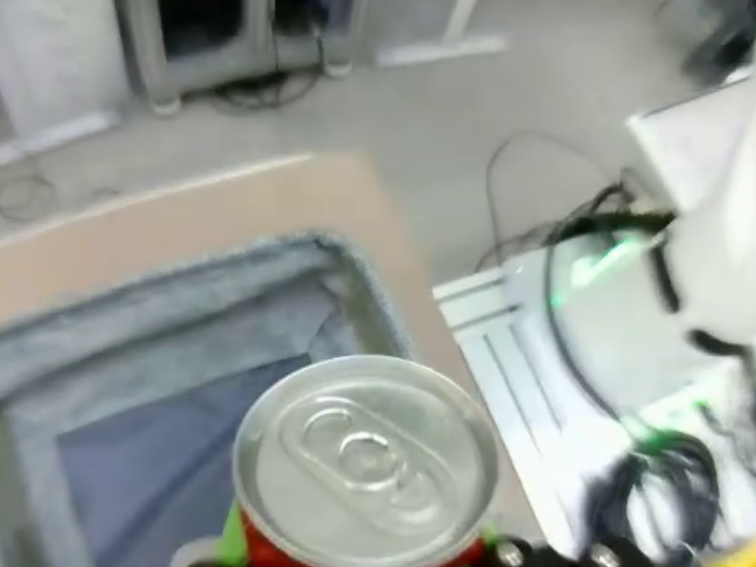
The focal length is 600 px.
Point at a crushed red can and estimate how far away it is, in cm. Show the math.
Location: (366, 457)
Opposite edges: (249, 549), (490, 500)
Size in the image = sqrt((490 - 249)**2 + (549 - 500)**2) = 246 px
Physical size ~ 4.7 cm
Depth = focal length * physical size / size in the image = 600 * 4.7 / 246 = 11.5 cm
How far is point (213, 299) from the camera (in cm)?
31.4
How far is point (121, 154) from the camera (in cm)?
144.4
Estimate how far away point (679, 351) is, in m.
0.40
